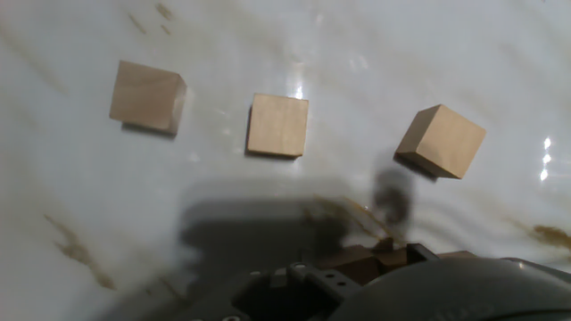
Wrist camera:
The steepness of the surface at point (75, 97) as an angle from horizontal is 0°.
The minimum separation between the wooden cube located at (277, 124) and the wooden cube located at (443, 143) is 0.058 m.
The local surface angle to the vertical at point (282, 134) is 87°.
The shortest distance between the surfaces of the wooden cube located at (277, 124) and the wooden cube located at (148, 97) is 0.037 m.
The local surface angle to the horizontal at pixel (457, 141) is 1°.
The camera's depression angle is 85°.
